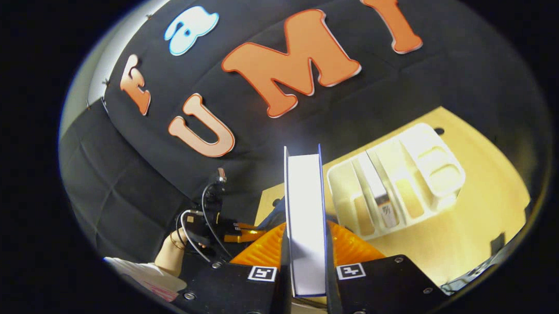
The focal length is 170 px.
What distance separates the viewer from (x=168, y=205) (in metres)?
0.78

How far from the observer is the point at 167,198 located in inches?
30.11

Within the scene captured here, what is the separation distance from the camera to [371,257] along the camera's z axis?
75 mm

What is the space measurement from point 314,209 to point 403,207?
480mm

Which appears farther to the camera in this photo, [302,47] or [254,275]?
[302,47]

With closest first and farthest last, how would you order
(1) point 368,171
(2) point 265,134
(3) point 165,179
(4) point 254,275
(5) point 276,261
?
(4) point 254,275 < (5) point 276,261 < (1) point 368,171 < (2) point 265,134 < (3) point 165,179

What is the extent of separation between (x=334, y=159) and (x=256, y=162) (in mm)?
355

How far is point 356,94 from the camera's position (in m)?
0.49

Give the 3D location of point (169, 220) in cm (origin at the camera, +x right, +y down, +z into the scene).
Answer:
(-73.2, 46.3, 82.9)

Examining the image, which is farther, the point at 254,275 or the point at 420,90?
the point at 420,90

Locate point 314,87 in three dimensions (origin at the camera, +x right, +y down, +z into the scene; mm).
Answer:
(110, -256, 488)

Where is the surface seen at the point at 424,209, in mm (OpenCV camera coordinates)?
(457, 202, 357)

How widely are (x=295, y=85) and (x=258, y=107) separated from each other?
15.4 cm

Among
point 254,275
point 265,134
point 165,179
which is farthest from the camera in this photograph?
point 165,179

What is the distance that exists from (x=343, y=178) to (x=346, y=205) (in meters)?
0.11

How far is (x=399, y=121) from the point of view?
0.55 m

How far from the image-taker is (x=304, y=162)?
0.516ft

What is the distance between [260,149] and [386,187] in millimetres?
524

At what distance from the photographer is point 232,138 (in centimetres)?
65.1

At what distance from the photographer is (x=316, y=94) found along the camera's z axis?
505 mm

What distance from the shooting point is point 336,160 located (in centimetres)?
73.8

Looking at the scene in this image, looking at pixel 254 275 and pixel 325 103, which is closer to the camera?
pixel 254 275

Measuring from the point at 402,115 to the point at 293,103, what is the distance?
461 millimetres
